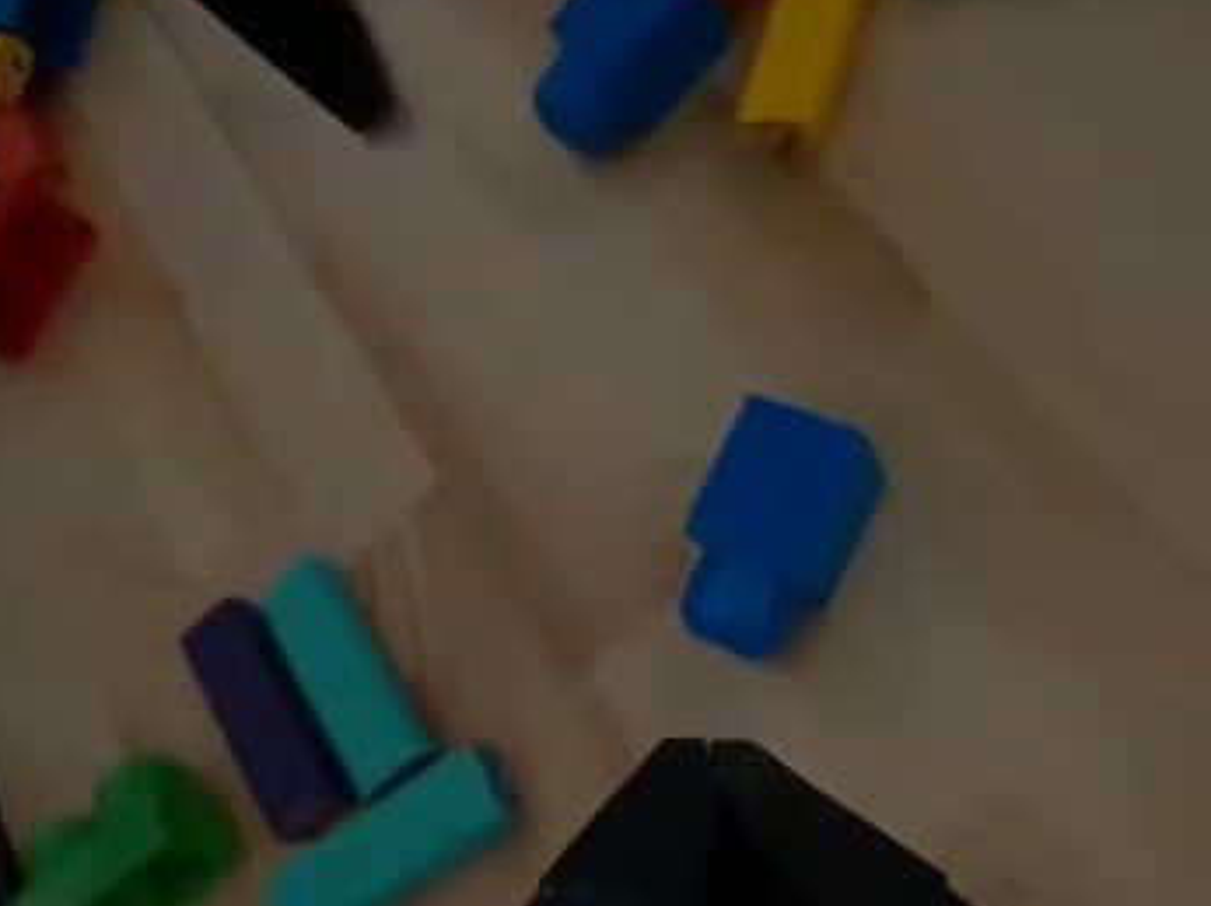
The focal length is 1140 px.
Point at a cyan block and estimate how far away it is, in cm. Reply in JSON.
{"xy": [327, 641], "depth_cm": 33.0}
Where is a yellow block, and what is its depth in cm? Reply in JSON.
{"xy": [792, 92], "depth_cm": 31.3}
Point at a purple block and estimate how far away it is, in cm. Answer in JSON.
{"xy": [257, 704], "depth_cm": 33.3}
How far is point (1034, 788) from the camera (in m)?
0.258
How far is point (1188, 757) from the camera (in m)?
0.247
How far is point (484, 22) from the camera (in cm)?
38.8
